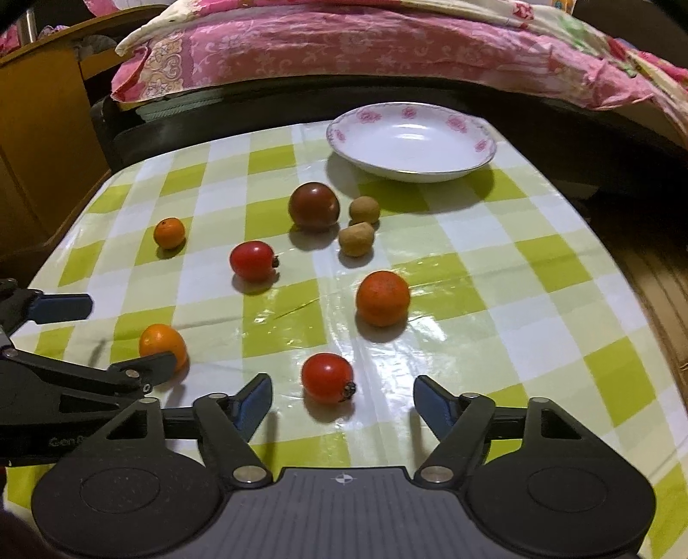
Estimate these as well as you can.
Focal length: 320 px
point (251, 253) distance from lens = 8.7 inches.
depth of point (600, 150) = 16.8 inches.
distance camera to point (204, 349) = 7.9 inches.
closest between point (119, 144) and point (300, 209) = Point (300, 209).
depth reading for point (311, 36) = 12.3 inches.
